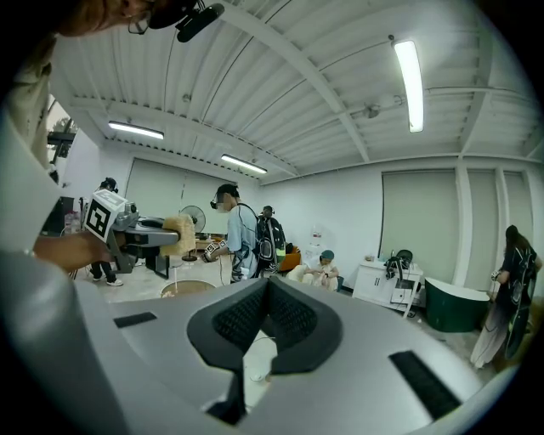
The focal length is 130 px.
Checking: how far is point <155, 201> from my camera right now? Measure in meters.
Estimated at 3.20 metres.

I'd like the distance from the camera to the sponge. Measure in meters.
Its depth is about 0.24 metres.

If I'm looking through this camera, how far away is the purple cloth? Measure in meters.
This image doesn't seem to have a purple cloth in it.

